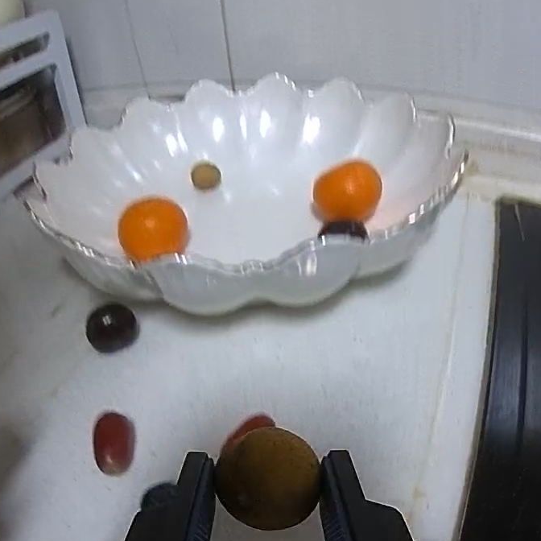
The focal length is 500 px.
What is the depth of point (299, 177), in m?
0.39
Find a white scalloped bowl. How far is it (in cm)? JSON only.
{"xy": [274, 135], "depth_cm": 40.1}
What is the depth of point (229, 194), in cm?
37.4
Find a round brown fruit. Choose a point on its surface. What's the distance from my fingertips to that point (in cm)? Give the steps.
Where the fingertips would meet: pixel (270, 467), depth ~ 12.9 cm
Round brown fruit: pixel (266, 476), depth ~ 11.1 cm
Forward = object depth - fingertip depth = 11.1 - 12.9 = -1.8 cm
Right of the fingertips ~ -0.1 cm
Down from the fingertips ~ -0.3 cm
Straight-line distance = sqrt(forward**2 + right**2 + down**2) = sqrt((-1.8)**2 + (-0.1)**2 + (-0.3)**2) = 1.8 cm
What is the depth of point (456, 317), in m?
0.26
